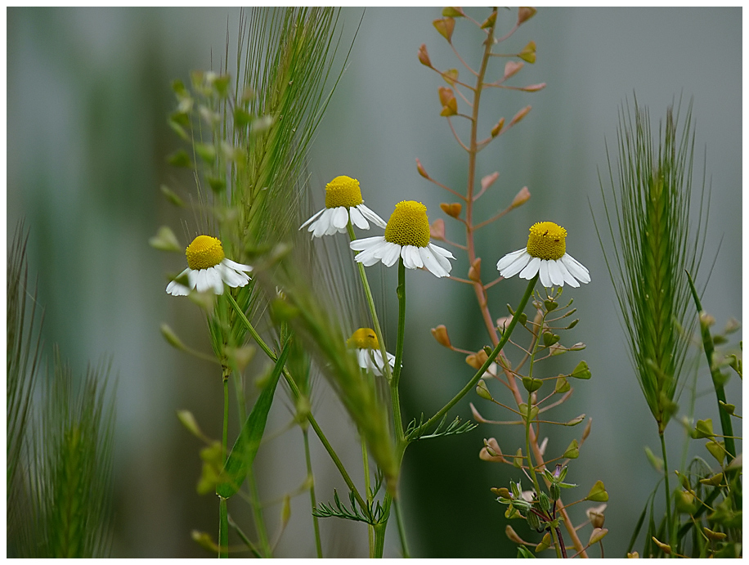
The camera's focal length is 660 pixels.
Q: what is distance between the tall grass stalk at (655, 256) and the yellow disc floret at (408, 225)
Give it in centimetres.
A: around 5.6cm
Q: From where this photo was taken, how far away is the chamomile flower at (405, 242)? Give it in centimetres.
A: around 12.2cm
Q: depth from camera for the thin green stem at (298, 395)
Give it in centimetres.
A: around 12.3cm
Q: For this image, determine the depth of the tall grass stalk at (655, 256). Give it in centimetres.
A: around 13.9cm
